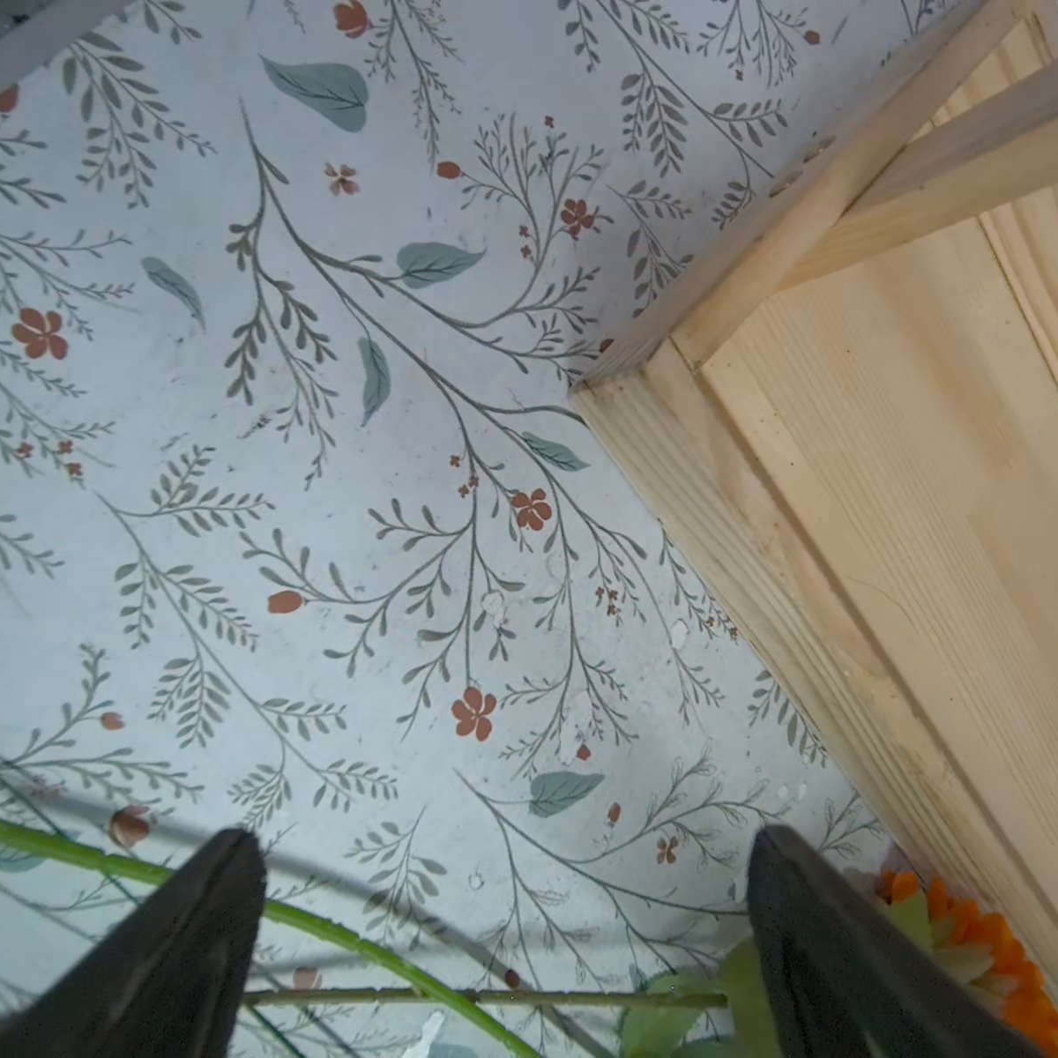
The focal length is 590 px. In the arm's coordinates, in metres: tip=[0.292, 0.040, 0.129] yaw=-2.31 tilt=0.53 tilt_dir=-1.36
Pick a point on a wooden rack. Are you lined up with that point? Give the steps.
Wooden rack: at (905, 416)
Where the gripper would land: (408, 658)
Error right in the image: about 0.231 m
Error up in the image: about 0.088 m
Image right, in the arm's axes = (cos(yaw), sin(yaw)) = (cos(-2.31), sin(-2.31)) = (-0.674, -0.739)
Image up, in the arm's axes = (-sin(yaw), cos(yaw)) = (0.739, -0.674)
Move = error right * image right + error up * image up = 0.231 * (-0.674, -0.739) + 0.088 * (0.739, -0.674) = (-0.091, -0.230) m
New position = tip + move = (0.292, 0.040) + (-0.091, -0.230) = (0.201, -0.190) m
Distance to move = sqrt((-0.091)^2 + (-0.230)^2) = 0.247 m
Lined up (within 0.02 m)? 0.247 >= 0.02, so no
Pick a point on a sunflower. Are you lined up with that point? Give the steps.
Sunflower: at (969, 942)
Where the gripper would land: (408, 658)
Error right in the image: about 0.235 m
Error up in the image: about -0.128 m
Image right, in the arm's axes = (cos(yaw), sin(yaw)) = (cos(-2.31), sin(-2.31)) = (-0.674, -0.739)
Image up, in the arm's axes = (-sin(yaw), cos(yaw)) = (0.739, -0.674)
Move = error right * image right + error up * image up = 0.235 * (-0.674, -0.739) + (-0.128) * (0.739, -0.674) = (-0.253, -0.087) m
New position = tip + move = (0.292, 0.040) + (-0.253, -0.087) = (0.039, -0.047) m
Distance to move = sqrt((-0.253)^2 + (-0.087)^2) = 0.268 m
Lined up (within 0.02 m)? 0.268 >= 0.02, so no
